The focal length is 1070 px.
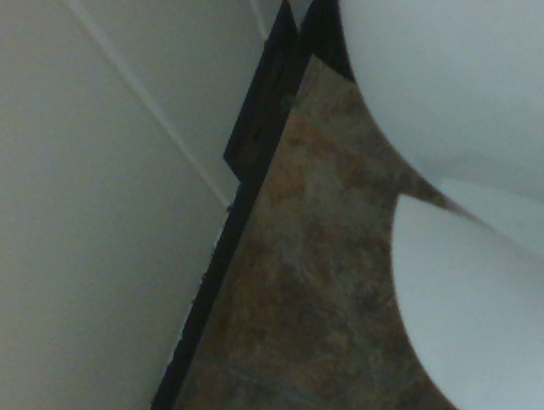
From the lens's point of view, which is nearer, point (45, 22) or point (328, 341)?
point (45, 22)

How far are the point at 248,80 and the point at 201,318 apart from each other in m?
0.184

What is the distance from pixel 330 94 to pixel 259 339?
198 mm

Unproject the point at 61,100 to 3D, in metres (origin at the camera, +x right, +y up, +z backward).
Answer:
(-0.082, 0.041, -0.428)

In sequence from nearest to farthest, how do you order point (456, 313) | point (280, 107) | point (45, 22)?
point (456, 313)
point (45, 22)
point (280, 107)

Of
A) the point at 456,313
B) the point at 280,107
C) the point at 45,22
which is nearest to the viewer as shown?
the point at 456,313

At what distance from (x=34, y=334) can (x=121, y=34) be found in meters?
0.138

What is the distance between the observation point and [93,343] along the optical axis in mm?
569

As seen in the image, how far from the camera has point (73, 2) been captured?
0.411 metres

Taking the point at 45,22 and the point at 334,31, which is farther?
the point at 334,31

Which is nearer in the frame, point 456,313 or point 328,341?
point 456,313

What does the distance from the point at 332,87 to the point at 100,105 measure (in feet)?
1.305

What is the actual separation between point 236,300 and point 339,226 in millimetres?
98

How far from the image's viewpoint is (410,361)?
0.814m

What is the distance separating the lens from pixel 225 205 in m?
0.731

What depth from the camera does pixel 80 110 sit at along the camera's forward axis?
1.477 feet

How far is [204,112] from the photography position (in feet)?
2.006

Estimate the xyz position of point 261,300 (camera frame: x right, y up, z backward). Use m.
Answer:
(-0.008, -0.073, -0.821)

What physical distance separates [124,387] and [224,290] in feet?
0.551

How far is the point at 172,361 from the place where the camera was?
73.4cm

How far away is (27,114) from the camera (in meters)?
0.406

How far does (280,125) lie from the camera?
794 millimetres

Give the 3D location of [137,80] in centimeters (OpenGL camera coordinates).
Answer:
(-6.1, 5.7, -49.7)
